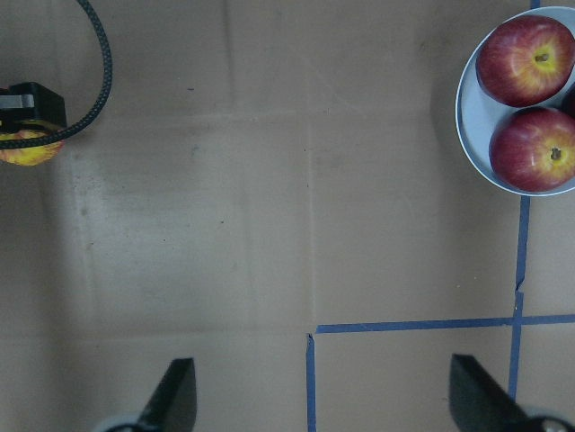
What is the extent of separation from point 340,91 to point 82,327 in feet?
1.258

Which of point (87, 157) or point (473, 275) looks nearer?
point (87, 157)

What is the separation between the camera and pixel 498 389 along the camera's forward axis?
0.393ft

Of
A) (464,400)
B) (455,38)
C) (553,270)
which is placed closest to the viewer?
(464,400)

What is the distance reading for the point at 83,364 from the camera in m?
0.477

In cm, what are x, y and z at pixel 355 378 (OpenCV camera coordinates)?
(7.8, 18.7, 48.6)

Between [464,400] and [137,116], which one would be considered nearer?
[464,400]

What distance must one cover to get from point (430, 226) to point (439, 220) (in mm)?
11

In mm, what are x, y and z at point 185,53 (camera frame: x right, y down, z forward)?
(-103, -164, 418)

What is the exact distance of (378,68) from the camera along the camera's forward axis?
1.385 ft

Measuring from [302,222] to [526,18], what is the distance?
278 mm

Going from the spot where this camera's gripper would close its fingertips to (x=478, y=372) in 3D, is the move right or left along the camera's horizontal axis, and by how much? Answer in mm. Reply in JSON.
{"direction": "right", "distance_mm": 47}

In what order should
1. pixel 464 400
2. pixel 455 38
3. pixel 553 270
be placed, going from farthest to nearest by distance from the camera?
1. pixel 553 270
2. pixel 455 38
3. pixel 464 400

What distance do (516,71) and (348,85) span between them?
0.151 metres

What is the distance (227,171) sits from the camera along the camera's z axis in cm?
44.0

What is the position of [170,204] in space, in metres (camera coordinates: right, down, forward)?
(-0.126, -0.014, 0.446)

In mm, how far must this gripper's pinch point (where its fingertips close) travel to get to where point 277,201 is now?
297

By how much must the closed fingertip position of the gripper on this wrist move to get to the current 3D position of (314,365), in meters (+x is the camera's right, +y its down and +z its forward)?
(0.017, 0.114, 0.322)

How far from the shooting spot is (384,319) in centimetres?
47.2

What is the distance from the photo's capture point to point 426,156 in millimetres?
439

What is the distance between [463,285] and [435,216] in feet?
0.285

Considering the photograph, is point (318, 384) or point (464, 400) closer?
point (464, 400)

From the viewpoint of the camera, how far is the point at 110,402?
488 mm

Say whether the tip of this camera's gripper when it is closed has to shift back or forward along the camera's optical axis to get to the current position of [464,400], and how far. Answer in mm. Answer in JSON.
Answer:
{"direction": "back", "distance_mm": 27}

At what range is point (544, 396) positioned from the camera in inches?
19.39

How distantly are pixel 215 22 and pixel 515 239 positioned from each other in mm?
390

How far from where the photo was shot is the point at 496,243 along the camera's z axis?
457 mm
